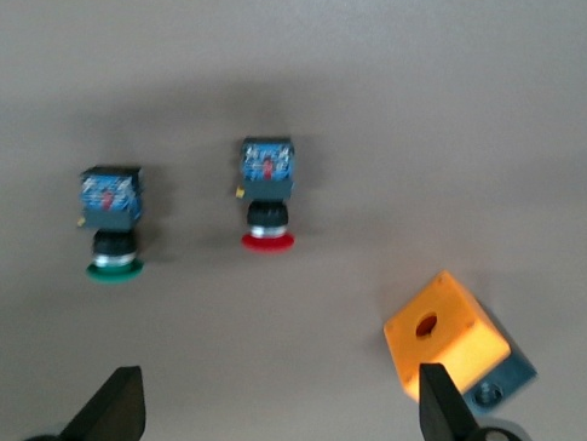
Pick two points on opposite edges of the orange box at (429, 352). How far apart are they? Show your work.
Physical size ≈ 7.6 cm
Edges: (399, 378), (481, 308)
Apparent size = √((481 - 399)² + (378 - 308)²) = 108 px
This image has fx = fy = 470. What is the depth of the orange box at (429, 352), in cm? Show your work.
Depth = focal length · physical size / apparent size = 470 · 7.6 / 108 = 33.1 cm
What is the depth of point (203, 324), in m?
0.38
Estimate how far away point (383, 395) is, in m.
0.41
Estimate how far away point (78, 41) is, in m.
0.30
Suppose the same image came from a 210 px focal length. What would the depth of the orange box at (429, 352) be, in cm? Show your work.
Depth = focal length · physical size / apparent size = 210 · 7.6 / 108 = 14.8 cm
